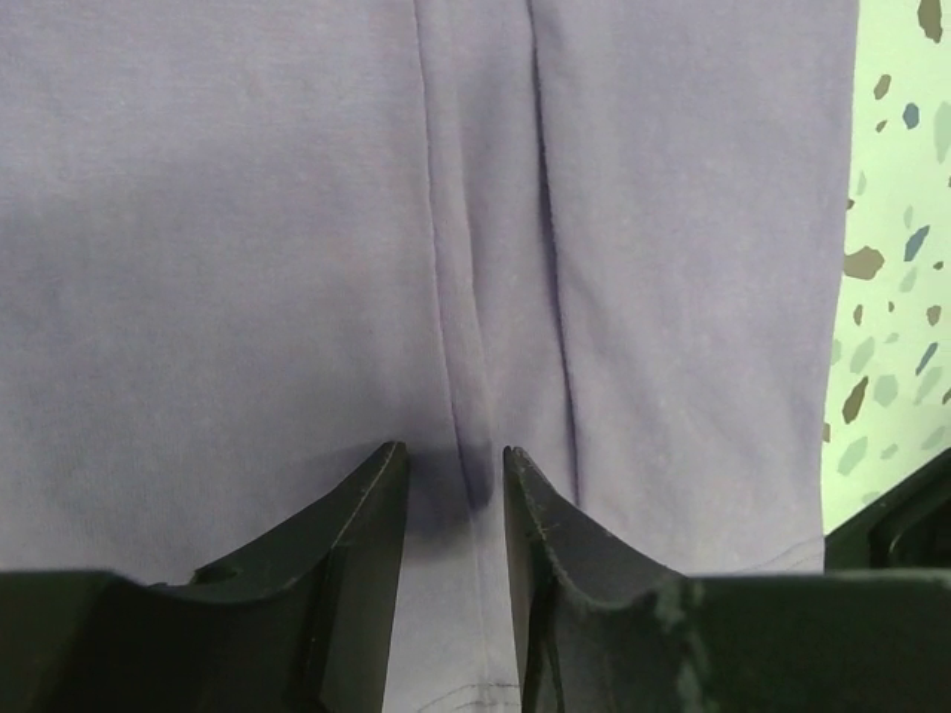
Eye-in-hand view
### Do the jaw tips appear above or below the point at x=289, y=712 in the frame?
above

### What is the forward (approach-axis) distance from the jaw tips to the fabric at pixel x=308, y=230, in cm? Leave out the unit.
2.4

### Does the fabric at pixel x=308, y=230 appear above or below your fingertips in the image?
above

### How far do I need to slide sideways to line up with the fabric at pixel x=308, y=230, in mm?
30 left

